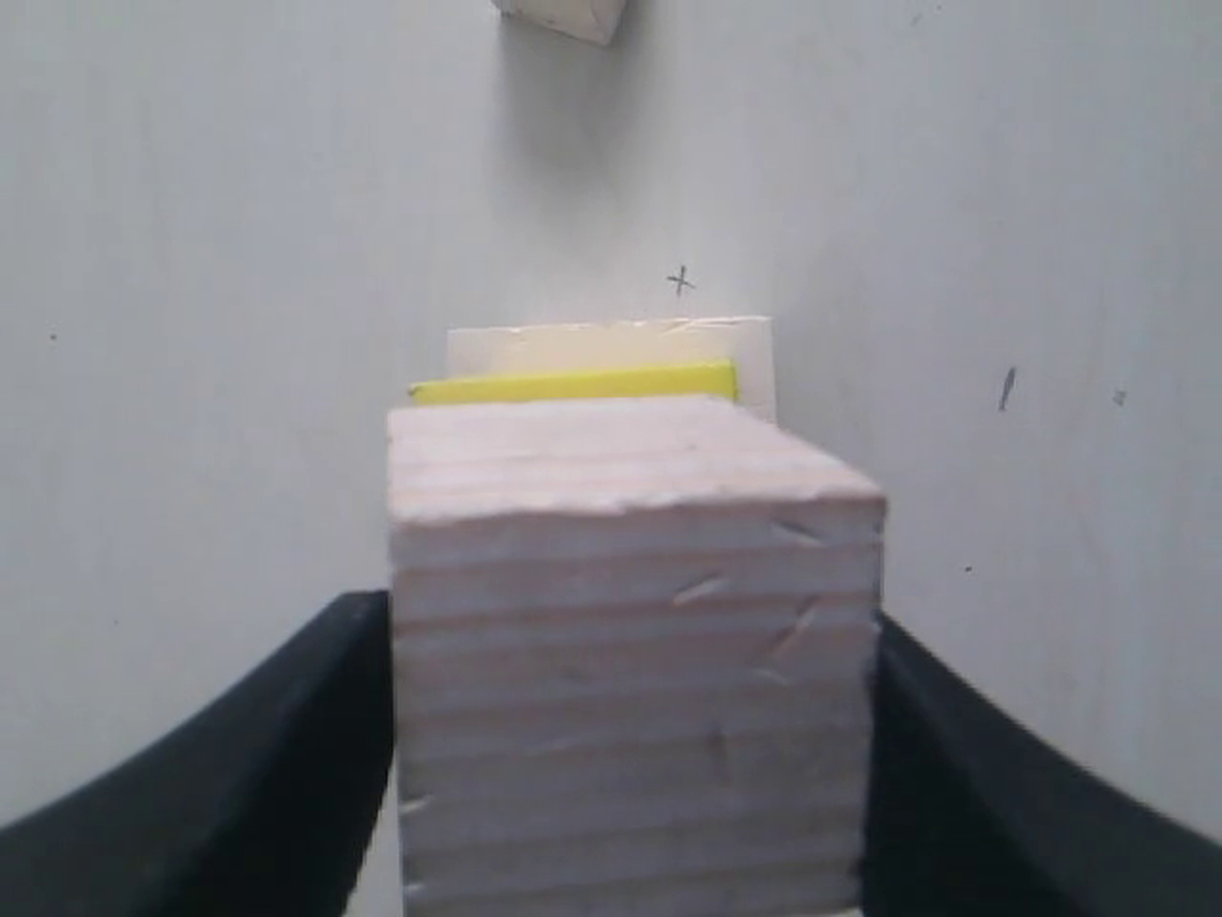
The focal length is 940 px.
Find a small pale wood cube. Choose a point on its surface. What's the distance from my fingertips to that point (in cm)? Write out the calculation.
Where the fingertips would meet: at (620, 667), depth ≈ 12.0 cm
Small pale wood cube: at (638, 577), depth ≈ 9.2 cm
Forward = object depth - fingertip depth = 9.2 - 12.0 = -2.8 cm
Right of the fingertips ≈ 0.1 cm
Down from the fingertips ≈ -1.6 cm
Distance = √(forward² + right² + down²) = √((-2.8)² + 0.1² + (-1.6)²) = 3.2 cm
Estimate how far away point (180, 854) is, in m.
0.064
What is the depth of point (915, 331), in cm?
29.4
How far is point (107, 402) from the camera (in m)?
0.336
